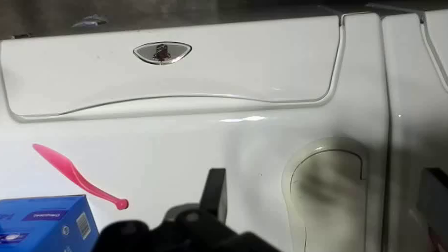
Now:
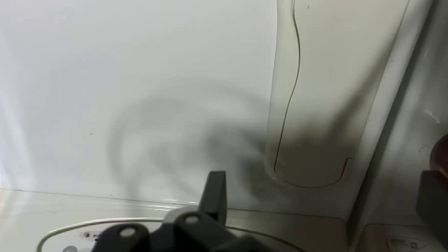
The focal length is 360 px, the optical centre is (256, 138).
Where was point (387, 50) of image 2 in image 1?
[362, 209]
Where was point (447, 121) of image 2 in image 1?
[427, 244]
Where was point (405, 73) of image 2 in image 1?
[382, 219]
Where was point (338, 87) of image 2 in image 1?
[337, 235]
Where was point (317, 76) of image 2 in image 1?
[320, 231]
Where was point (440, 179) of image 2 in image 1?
on the gripper
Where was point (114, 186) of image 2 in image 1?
out of view
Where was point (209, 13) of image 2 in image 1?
[243, 206]
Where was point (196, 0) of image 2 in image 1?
[234, 201]
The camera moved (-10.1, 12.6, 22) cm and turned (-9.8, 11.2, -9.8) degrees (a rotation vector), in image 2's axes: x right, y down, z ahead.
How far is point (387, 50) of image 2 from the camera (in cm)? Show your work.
Same point in image 1: (362, 209)
Lens distortion: small
Corrected for the turn = (362, 209) rotated by (9.8, -11.2, 9.8) degrees = (280, 155)
Disparity in x = 280 − 387 = -107 px
Pixels from centre = 280 − 256 = 24 px
Depth = (focal length × move right − pixels from centre × move ahead) / disparity = (360 × (-10.1) − 24 × 22) / (-107) = (-3636 − 528) / (-107) = -4164 / (-107) = 38.9 cm
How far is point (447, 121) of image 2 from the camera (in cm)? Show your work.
Same point in image 1: (427, 244)
Lens distortion: small
Corrected for the turn = (427, 244) rotated by (9.8, -11.2, 9.8) degrees = (330, 194)
Disparity in x = 330 − 447 = -117 px
Pixels from centre = 330 − 256 = 74 px
Depth = (focal length × move right − pixels from centre × move ahead) / disparity = (360 × (-10.1) − 74 × 22) / (-117) = (-3636 − 1628) / (-117) = -5264 / (-117) = 45.0 cm
